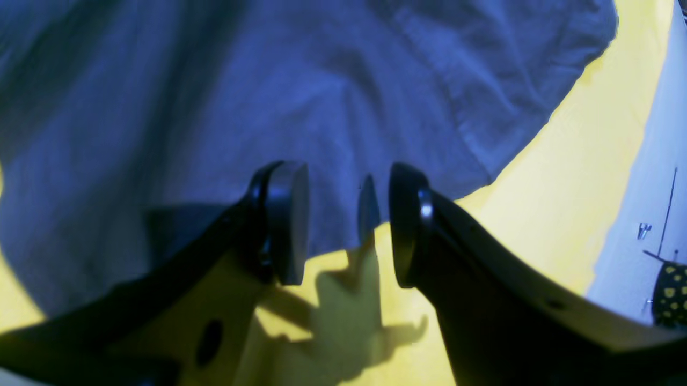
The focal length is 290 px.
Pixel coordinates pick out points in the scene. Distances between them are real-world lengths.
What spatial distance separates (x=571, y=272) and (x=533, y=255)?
0.07 m

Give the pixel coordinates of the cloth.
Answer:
[322,97]

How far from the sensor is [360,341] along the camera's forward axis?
14.7cm

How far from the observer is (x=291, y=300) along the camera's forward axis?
126mm

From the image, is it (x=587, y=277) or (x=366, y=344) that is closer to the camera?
(x=366, y=344)

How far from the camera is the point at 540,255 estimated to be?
0.22m

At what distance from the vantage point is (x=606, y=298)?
1.036ft

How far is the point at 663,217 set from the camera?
1.218 ft

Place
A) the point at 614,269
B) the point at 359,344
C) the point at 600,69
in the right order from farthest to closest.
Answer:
1. the point at 614,269
2. the point at 600,69
3. the point at 359,344

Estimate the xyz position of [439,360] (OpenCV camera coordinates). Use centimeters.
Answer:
(5.9, 10.4, 18.3)

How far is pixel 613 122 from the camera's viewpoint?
245mm

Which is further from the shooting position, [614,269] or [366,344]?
[614,269]

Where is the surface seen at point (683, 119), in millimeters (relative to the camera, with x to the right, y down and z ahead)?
(406, -89, 343)

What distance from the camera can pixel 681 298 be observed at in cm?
39.2

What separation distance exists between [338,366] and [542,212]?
0.582 ft

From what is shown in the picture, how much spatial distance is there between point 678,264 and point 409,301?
543mm

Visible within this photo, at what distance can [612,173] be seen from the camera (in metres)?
0.26

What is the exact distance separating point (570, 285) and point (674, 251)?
34.5cm
